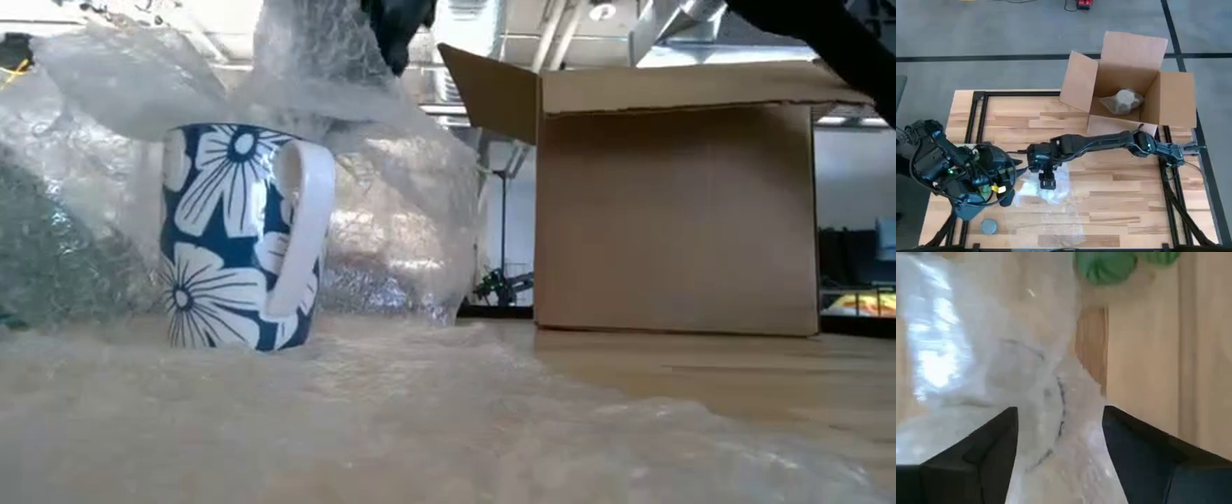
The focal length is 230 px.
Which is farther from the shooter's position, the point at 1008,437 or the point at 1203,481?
the point at 1008,437

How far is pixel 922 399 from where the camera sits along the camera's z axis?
9.46 inches

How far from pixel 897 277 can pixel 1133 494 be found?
0.341 m

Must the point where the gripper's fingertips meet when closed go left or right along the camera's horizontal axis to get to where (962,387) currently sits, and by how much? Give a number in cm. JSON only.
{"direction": "left", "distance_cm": 11.2}

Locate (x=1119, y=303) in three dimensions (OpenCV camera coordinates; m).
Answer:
(0.058, -0.079, 0.248)

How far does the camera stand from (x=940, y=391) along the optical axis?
240 millimetres

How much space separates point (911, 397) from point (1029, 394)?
0.137m

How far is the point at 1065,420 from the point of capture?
0.233m

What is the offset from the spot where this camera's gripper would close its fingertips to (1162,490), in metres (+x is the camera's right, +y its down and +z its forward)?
(0.028, 0.013, -0.043)

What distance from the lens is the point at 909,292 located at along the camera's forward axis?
260 millimetres

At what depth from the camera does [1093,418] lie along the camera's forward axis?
0.232 meters

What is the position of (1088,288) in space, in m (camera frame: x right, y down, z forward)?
(0.026, -0.098, 0.252)

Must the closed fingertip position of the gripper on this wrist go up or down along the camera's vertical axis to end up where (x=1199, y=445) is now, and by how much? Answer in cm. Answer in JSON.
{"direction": "down", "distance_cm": 4.5}

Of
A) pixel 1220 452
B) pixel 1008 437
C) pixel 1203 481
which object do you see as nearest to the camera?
pixel 1203 481

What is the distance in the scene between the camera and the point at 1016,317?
25.0 cm

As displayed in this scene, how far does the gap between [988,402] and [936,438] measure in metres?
0.071

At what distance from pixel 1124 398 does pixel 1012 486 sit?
0.471 feet

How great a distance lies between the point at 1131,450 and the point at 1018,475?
17.5 centimetres

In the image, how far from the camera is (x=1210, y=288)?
0.809ft

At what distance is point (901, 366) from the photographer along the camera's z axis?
247mm

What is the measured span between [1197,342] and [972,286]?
0.252m

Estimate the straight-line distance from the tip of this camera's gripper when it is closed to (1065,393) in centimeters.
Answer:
12.7

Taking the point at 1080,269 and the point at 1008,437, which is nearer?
the point at 1008,437

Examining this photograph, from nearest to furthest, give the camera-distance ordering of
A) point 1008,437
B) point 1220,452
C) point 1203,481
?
point 1203,481, point 1008,437, point 1220,452

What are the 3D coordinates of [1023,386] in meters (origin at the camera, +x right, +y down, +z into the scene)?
(-0.043, 0.009, 0.238)

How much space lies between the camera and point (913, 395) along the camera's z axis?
241 mm

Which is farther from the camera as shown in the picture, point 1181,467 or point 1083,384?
point 1083,384
